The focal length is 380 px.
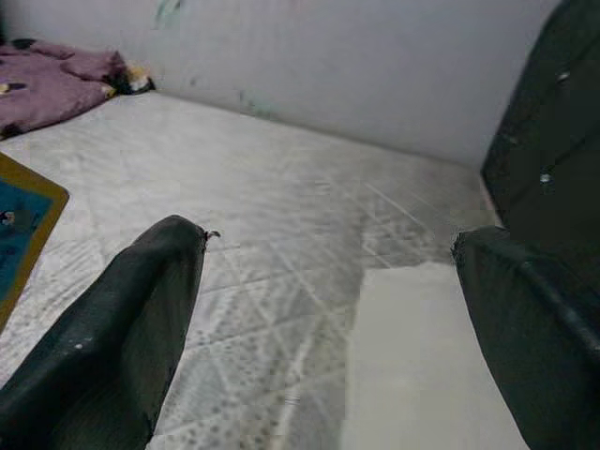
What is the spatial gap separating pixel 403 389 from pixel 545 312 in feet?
1.167

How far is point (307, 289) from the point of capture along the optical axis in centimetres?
65.7

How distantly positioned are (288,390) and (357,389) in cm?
10.1

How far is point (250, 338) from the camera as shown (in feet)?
1.813

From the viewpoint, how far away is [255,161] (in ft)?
3.425

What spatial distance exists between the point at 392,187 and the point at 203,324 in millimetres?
648

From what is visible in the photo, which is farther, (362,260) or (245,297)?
(362,260)

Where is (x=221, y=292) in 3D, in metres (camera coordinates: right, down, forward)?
(-0.127, 0.114, 0.622)

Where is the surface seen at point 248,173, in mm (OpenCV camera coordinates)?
(-130, -121, 975)

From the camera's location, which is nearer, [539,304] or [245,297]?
[539,304]

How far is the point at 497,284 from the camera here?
8.2cm

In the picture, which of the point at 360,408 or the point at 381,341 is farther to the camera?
the point at 381,341

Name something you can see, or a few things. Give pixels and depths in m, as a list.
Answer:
- book (23, 220): 0.252 m

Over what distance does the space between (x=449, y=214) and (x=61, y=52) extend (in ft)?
4.711

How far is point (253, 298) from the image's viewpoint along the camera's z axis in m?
0.621

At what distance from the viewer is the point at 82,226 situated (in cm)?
70.9

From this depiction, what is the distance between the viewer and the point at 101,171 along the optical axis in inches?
34.83

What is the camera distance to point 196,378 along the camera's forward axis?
0.489 meters
